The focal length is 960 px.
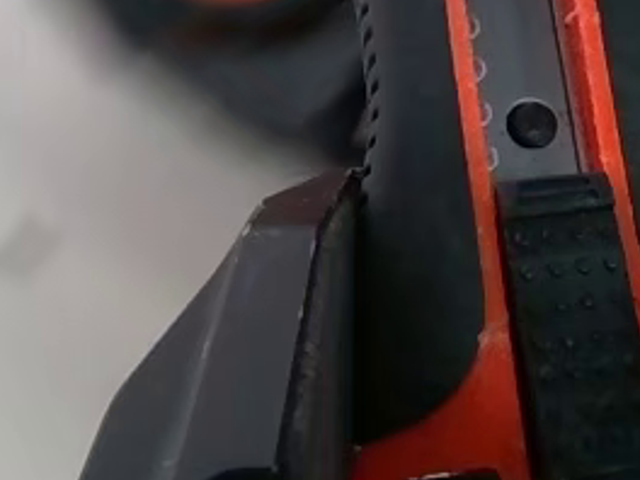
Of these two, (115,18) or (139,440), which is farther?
(115,18)

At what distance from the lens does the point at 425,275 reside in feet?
0.291

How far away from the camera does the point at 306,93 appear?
20.5 centimetres

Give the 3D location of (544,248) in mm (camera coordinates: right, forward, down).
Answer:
(21, 88, 1)

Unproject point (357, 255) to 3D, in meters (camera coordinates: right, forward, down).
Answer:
(0.004, 0.092, 0.001)

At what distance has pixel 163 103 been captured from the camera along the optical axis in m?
0.240

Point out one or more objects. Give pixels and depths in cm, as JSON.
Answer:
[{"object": "orange-and-black utility knife", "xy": [498, 27], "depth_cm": 9.8}]

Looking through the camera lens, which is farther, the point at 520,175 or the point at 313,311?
the point at 520,175

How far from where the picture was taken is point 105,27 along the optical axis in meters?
0.222

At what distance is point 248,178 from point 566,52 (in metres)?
0.137

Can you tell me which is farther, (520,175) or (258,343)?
(520,175)

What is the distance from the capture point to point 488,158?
93mm

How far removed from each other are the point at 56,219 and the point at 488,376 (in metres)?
0.162

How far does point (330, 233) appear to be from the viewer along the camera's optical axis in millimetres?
84

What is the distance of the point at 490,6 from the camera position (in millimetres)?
99

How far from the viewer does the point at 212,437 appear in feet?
0.210

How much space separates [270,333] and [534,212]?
3.2 centimetres

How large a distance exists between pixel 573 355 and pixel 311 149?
120mm
